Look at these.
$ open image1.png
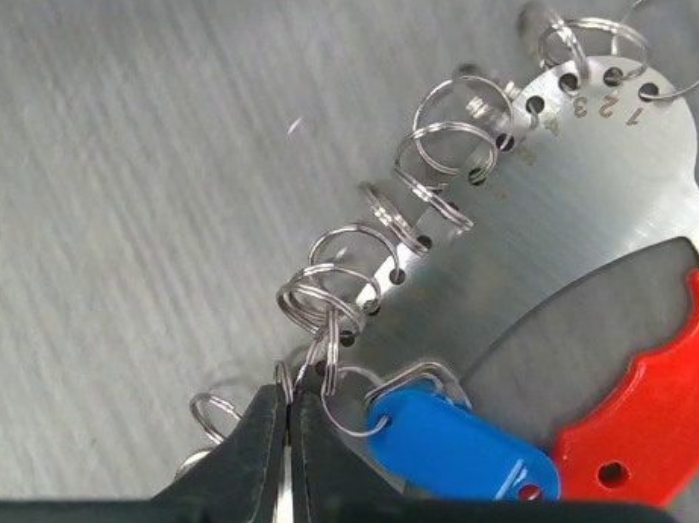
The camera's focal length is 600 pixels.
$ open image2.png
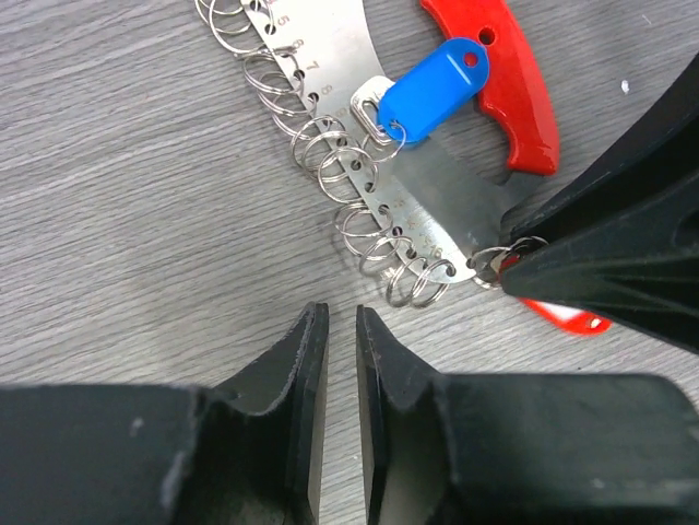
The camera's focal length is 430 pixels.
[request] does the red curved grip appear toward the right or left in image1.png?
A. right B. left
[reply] A. right
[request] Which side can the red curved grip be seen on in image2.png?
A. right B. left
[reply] A. right
